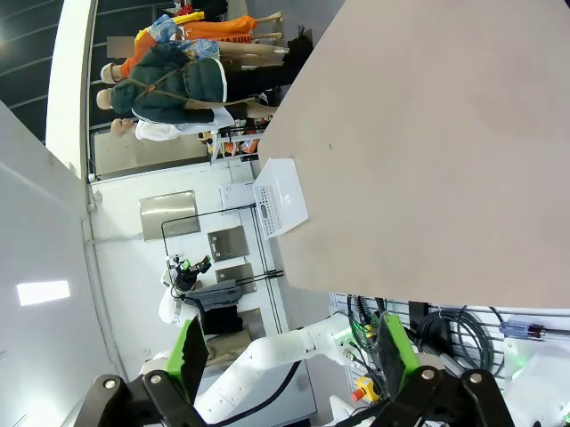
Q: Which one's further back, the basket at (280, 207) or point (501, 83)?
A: The basket at (280, 207)
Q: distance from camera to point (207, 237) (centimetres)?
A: 421.4 centimetres
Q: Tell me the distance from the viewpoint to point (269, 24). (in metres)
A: 2.886 metres
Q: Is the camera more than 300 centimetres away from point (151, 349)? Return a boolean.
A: True
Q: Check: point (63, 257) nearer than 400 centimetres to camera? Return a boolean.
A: True
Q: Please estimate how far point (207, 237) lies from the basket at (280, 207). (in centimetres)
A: 325.1 centimetres
